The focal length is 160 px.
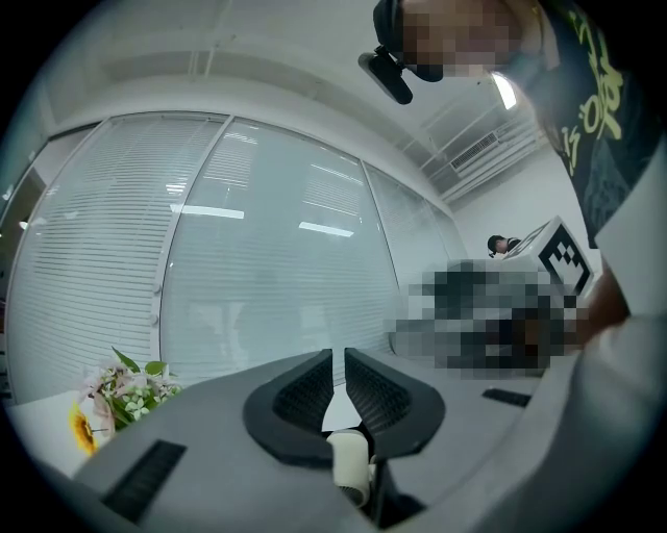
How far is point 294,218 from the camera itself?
708 millimetres

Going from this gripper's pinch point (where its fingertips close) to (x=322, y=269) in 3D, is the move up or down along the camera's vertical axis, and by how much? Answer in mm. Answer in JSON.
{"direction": "up", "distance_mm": 49}

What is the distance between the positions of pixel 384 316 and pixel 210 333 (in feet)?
2.476

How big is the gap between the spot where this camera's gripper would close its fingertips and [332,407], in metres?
0.432

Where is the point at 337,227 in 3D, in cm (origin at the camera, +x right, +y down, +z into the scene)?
(0.4, -21.9, 82.4)

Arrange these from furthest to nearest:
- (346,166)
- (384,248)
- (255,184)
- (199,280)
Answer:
(346,166) > (384,248) > (255,184) > (199,280)

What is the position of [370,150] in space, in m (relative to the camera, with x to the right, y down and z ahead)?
(0.381, -1.327, 1.498)

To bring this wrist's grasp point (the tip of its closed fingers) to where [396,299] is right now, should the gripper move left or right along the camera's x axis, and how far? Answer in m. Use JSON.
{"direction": "right", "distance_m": 0.342}

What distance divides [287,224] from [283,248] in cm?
12.4

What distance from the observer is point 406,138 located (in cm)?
194.1

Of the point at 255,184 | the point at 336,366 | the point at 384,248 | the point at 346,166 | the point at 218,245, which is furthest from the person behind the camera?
the point at 346,166

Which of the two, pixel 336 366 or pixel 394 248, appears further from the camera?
pixel 394 248

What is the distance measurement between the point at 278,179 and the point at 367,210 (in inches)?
23.44

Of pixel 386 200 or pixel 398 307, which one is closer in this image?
pixel 398 307

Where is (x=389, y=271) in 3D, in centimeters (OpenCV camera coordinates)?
(31.9, 1.8, 92.1)

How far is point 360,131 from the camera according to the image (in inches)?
63.15

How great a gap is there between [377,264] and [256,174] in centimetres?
81.8

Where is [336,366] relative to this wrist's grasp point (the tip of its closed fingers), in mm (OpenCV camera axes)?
(-10, 345, 459)

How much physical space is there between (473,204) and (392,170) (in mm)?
1823

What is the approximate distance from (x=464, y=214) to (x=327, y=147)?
261.8 cm

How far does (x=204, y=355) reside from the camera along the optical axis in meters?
0.365

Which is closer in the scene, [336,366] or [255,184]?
[336,366]

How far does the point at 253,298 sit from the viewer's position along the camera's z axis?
50.9 centimetres

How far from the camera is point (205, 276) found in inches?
17.50

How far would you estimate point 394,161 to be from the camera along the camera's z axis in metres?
1.759

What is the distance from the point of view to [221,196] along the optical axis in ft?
1.817

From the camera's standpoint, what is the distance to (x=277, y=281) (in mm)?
574
